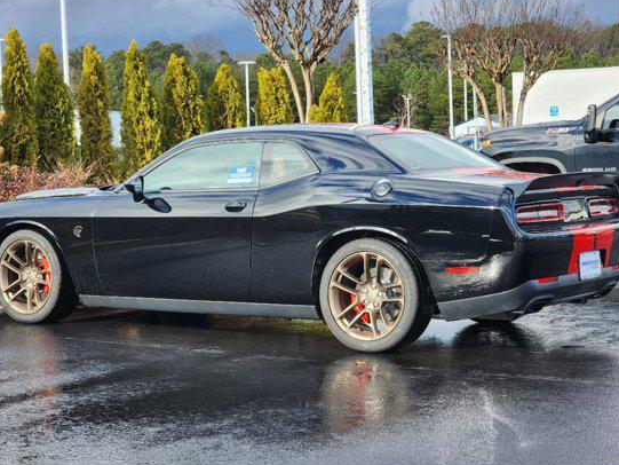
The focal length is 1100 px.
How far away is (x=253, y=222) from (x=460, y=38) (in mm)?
43155

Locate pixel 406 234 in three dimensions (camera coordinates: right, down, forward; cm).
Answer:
(63, 1, 712)

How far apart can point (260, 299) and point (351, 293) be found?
0.73m

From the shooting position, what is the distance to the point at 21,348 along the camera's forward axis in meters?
7.85

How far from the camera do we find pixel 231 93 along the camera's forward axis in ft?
92.5

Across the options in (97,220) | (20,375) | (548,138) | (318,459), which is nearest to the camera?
(318,459)

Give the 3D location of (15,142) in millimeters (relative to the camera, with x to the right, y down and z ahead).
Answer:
(-5266, -1608, 19588)

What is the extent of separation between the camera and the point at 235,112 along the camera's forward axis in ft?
93.0

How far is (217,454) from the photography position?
494cm

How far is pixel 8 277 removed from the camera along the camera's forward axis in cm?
913

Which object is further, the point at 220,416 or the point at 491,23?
the point at 491,23

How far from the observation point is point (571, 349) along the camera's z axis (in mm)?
7350

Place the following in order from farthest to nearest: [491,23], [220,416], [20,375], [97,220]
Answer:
[491,23]
[97,220]
[20,375]
[220,416]

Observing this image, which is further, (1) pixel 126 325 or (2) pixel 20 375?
(1) pixel 126 325

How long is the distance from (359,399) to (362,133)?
2.46 metres

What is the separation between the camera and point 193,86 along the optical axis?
82.3ft

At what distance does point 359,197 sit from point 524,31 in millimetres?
42247

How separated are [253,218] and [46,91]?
13899 mm

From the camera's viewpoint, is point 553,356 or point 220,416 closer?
point 220,416

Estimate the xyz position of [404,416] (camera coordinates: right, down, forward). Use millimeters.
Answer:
(483, 935, 5599)

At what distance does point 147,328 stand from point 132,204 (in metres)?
1.05

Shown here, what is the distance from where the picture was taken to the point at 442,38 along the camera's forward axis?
51.7 metres

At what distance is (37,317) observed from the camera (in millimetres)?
8904
